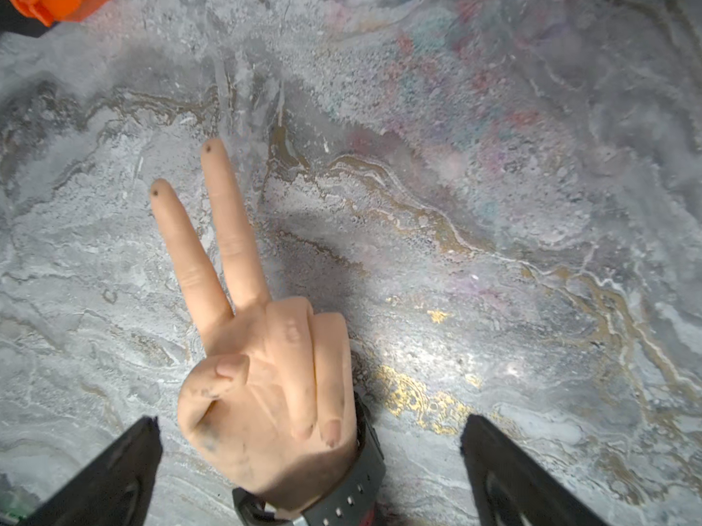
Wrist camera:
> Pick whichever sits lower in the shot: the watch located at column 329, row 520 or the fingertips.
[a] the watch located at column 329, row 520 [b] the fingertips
[a]
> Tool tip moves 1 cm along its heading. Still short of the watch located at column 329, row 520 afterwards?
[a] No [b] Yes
[b]
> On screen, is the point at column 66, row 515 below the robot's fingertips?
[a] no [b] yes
[b]
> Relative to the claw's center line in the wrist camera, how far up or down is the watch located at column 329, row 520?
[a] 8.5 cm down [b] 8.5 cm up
[a]
